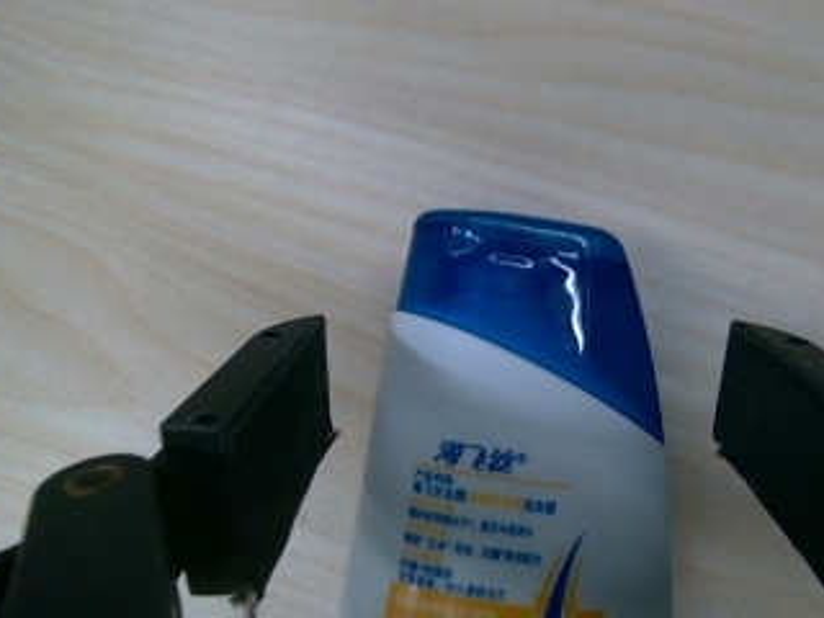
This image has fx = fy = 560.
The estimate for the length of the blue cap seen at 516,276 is 4.8 centimeters.
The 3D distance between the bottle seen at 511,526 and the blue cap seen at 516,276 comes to 4.1 centimeters.
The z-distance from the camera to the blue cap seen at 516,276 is 9.8 centimeters.
